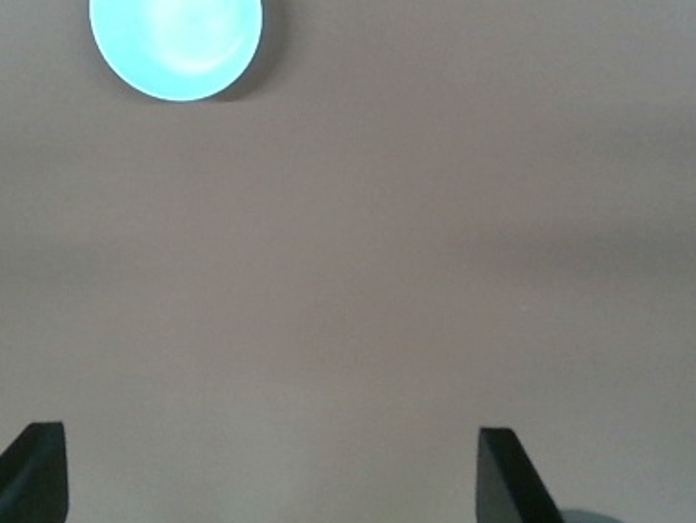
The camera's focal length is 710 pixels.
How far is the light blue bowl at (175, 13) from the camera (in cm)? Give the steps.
Real span: about 12.2 cm
Edge pixels: (90, 12), (263, 12)
Span in the image = 263 - 90 = 173 px
Depth = focal length * real span / span in the image = 710 * 12.2 / 173 = 50.1 cm
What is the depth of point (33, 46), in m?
0.54
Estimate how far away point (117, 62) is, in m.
0.51
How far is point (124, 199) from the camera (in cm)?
57.3
